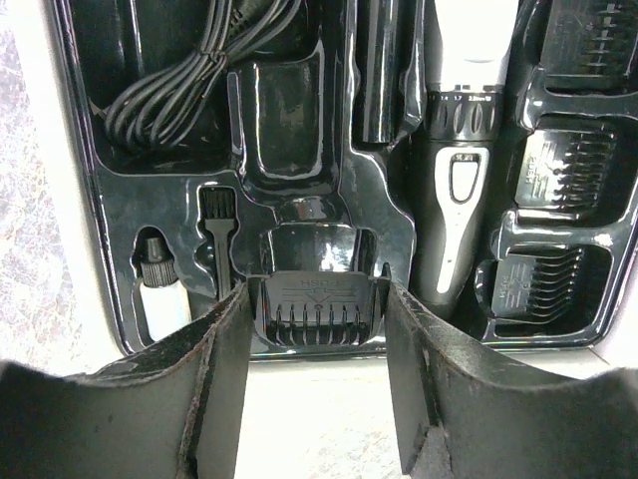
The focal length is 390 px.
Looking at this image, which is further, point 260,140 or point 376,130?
point 260,140

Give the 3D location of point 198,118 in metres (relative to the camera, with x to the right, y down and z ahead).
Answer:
(-0.058, -0.057, 0.181)

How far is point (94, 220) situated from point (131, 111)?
0.048 metres

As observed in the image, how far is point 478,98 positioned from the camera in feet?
0.541

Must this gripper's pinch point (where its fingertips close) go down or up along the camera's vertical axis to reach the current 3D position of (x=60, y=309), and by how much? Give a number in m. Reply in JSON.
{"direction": "down", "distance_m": 0.024}

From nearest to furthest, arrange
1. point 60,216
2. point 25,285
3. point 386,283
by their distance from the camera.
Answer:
point 386,283 < point 60,216 < point 25,285

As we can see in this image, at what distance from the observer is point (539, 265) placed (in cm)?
20.1

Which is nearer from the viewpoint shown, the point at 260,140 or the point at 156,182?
the point at 156,182

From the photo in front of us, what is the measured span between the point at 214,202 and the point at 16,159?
4.83 inches

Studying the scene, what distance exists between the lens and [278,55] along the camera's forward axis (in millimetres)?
181

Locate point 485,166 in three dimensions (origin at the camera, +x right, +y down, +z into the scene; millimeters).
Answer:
(73, -34, 175)

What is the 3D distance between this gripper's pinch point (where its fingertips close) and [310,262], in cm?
3.8

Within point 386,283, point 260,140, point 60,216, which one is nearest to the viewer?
point 386,283

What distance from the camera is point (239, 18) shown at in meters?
0.166

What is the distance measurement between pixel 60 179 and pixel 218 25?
0.294 ft

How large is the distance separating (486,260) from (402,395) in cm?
12.1

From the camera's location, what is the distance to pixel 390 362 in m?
0.120

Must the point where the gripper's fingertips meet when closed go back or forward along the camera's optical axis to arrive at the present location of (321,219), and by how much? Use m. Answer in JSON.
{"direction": "forward", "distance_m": 0.033}

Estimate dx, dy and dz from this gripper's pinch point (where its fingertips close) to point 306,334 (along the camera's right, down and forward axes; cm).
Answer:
(-0.5, 1.5, -1.0)

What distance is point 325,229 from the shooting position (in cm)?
18.4

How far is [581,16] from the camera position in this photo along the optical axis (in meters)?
0.158

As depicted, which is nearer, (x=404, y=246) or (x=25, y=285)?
(x=404, y=246)

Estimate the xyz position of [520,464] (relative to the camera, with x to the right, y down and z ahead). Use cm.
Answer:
(2.5, 2.8, 4.9)

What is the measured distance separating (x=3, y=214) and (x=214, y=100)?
14.0 cm

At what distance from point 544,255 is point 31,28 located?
0.238m

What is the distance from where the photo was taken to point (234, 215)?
17.3 cm

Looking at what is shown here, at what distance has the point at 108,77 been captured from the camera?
0.533ft
